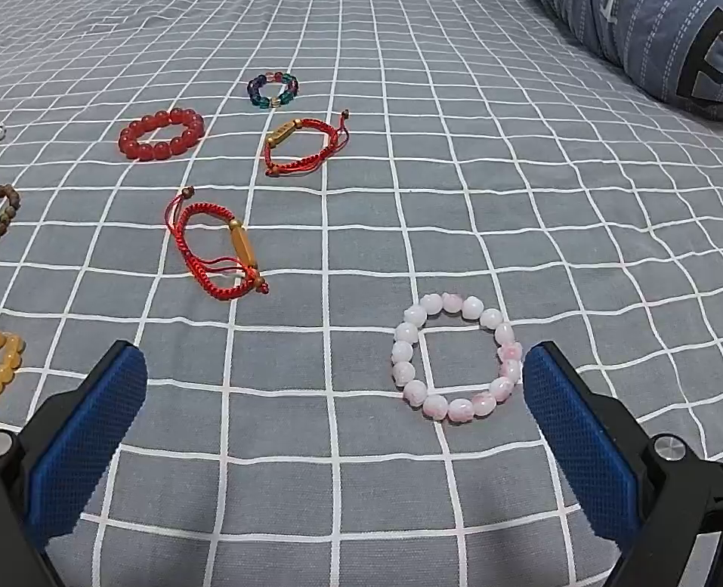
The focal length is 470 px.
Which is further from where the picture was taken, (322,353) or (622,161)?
(622,161)

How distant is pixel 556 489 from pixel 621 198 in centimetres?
23.6

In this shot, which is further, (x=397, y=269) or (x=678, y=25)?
(x=678, y=25)

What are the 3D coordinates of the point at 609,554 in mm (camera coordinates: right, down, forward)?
(106, 117, 158)

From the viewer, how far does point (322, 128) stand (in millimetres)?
353

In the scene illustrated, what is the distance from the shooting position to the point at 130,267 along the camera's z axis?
24.9 cm

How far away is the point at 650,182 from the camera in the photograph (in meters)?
0.33

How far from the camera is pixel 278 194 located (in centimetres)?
30.0

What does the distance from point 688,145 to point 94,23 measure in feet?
2.74

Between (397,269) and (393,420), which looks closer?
(393,420)

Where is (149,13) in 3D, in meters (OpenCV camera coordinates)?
(-0.332, -0.427, 0.575)

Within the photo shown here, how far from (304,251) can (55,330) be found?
151mm

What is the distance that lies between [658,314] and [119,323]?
0.31 metres

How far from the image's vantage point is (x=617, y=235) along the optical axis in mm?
292

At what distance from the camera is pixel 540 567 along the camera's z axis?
0.16 meters

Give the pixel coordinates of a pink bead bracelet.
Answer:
[455,359]

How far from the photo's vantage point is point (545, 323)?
24.6 cm

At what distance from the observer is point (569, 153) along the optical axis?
13.81 inches
